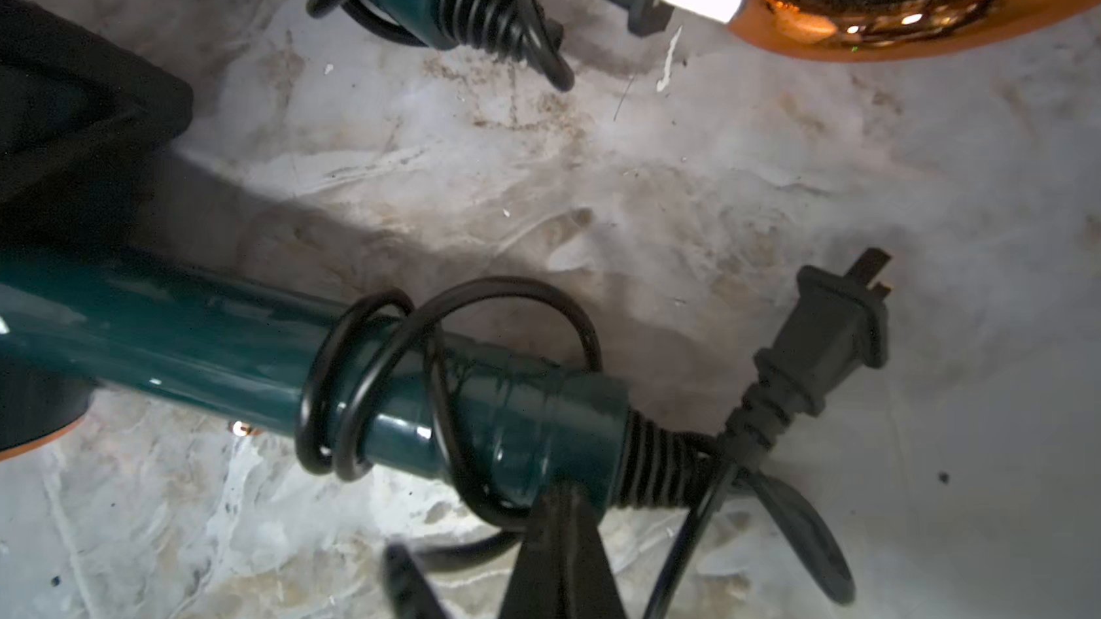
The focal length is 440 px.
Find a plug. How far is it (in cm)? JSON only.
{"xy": [834, 334], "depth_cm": 10.4}
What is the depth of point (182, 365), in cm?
11.3
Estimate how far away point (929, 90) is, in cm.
12.0
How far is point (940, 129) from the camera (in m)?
0.120
